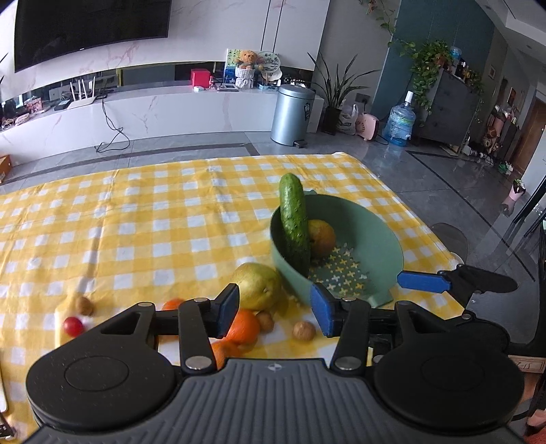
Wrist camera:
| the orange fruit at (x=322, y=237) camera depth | 0.366 m |
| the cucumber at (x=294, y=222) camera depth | 0.337 m |
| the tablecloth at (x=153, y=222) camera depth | 0.407 m |
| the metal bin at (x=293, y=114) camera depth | 1.542 m |
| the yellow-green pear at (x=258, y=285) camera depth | 0.281 m |
